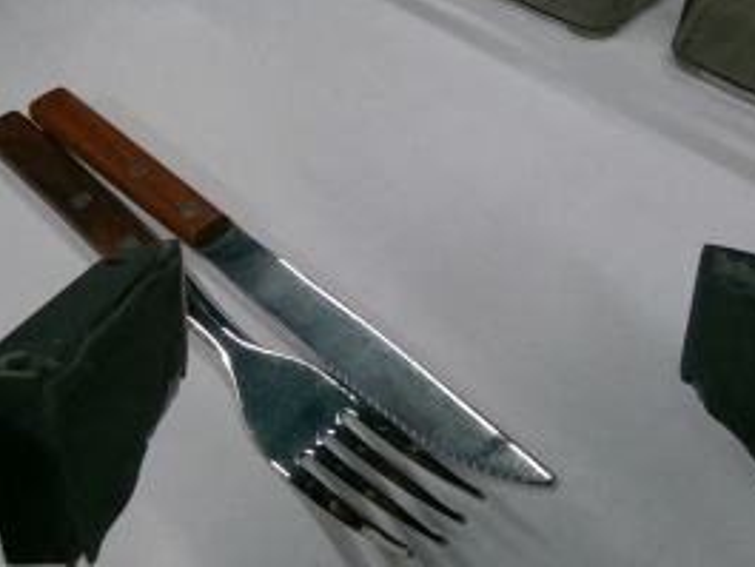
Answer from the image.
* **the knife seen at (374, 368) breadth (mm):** 14
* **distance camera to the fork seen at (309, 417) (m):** 0.143
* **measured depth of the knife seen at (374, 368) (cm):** 14.9
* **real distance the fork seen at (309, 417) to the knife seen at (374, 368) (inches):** 0.8
